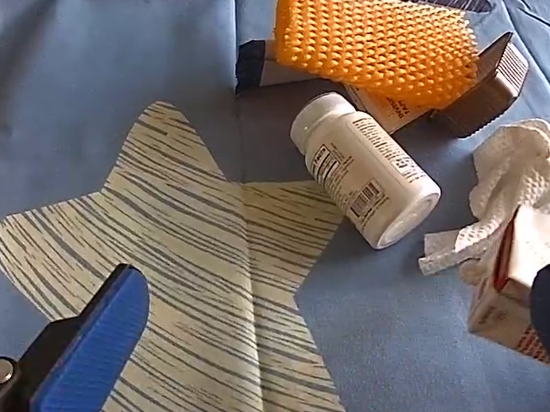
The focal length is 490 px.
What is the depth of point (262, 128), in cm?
30.9
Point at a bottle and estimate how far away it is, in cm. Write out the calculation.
Location: (371, 178)
Opposite edges: (330, 195), (391, 137)
Size in pixels = sqrt((391 - 330)**2 + (195 - 137)**2) = 84 px
Physical size ~ 4.5 cm
Depth = focal length * physical size / size in pixels = 490 * 4.5 / 84 = 26.2 cm
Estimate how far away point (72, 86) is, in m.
0.301
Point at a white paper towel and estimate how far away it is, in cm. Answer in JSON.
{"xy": [534, 163], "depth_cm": 27.2}
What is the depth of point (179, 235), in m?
0.249
